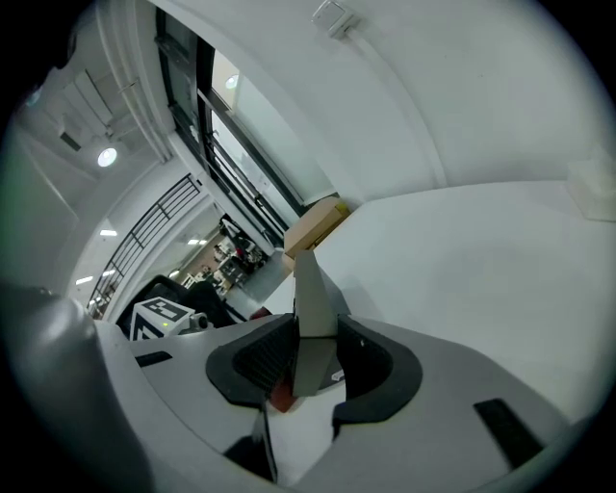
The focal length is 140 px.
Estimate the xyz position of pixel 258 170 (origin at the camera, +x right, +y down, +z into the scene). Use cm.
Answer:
(-60.4, -80.3, 148.9)

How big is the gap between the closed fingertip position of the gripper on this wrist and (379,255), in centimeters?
23.1

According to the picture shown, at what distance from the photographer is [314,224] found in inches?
20.81

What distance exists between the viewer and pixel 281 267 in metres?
2.791

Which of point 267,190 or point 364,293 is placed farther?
point 267,190

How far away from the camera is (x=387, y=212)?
378 millimetres

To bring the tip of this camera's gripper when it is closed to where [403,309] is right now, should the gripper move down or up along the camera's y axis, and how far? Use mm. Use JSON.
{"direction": "down", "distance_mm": 41}

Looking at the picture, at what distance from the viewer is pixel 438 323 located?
12.9 cm

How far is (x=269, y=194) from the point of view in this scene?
177.5cm

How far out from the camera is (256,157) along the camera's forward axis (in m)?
1.236

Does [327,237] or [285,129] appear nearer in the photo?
[327,237]

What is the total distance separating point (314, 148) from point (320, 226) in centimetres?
28.6

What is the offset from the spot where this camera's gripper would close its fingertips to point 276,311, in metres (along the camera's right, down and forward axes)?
(-0.083, 0.122, 0.237)

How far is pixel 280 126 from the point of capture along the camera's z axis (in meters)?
0.912

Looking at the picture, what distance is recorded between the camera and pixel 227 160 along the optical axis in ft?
5.732

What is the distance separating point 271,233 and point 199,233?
2.827 m

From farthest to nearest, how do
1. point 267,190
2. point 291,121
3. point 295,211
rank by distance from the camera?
point 267,190 > point 295,211 > point 291,121

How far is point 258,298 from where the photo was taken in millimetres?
2499

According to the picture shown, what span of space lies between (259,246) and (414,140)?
3.566 metres

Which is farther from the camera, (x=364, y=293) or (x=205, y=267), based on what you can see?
(x=205, y=267)

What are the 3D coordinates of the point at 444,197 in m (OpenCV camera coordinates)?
(0.305, -0.103, 0.261)

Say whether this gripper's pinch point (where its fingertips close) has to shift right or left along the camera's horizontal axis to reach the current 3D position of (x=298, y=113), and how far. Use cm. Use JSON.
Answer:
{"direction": "left", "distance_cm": 3.9}

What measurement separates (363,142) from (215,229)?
461.0 centimetres

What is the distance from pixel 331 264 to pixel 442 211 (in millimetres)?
281

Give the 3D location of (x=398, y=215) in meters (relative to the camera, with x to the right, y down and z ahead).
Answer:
(0.220, -0.069, 0.336)

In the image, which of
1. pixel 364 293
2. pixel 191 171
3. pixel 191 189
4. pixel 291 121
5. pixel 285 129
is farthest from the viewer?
pixel 191 189

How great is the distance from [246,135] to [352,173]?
131.1 cm
